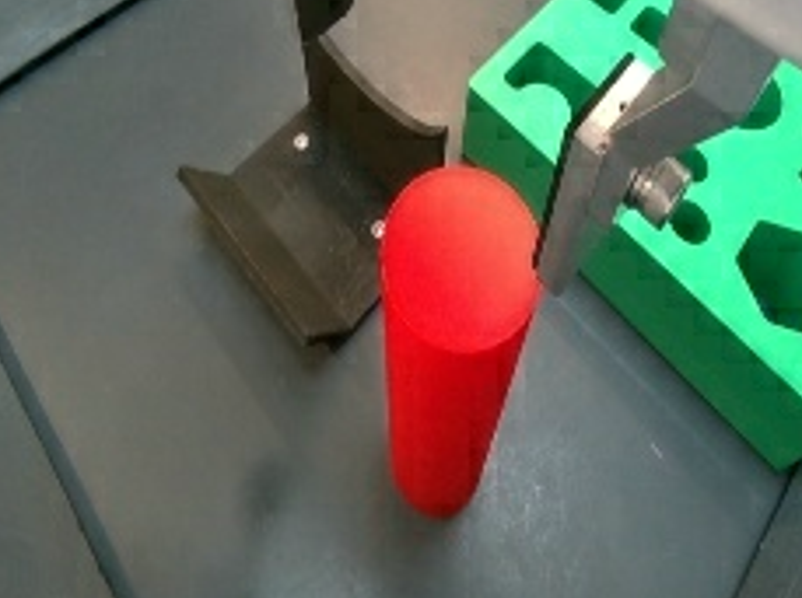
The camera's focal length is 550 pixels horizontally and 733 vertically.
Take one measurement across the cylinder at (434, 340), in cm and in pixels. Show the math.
Physical size ≈ 4.2 cm
Opposite edges: (386, 340), (523, 340)
Size in pixels = 523 - 386 = 137 px
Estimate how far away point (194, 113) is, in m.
0.390
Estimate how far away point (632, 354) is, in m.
0.312
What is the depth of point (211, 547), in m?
0.268
